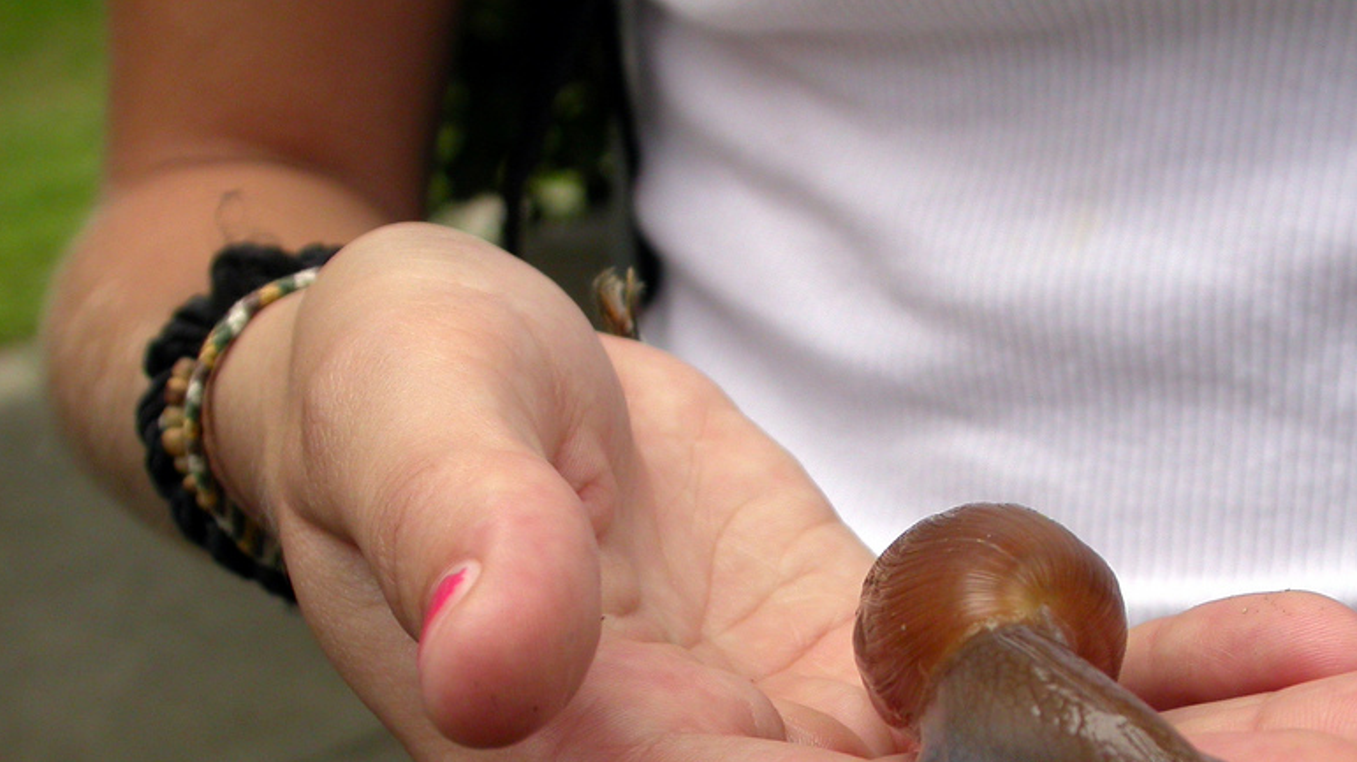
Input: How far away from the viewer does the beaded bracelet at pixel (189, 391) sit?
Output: 315mm
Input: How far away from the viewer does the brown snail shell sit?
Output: 302mm
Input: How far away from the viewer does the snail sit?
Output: 273mm
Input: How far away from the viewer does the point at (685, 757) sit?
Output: 254mm
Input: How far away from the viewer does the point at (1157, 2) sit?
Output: 309mm
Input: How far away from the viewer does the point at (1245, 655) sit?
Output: 282mm
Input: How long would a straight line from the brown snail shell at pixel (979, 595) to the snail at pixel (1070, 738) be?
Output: 35mm
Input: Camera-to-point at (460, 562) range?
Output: 234mm
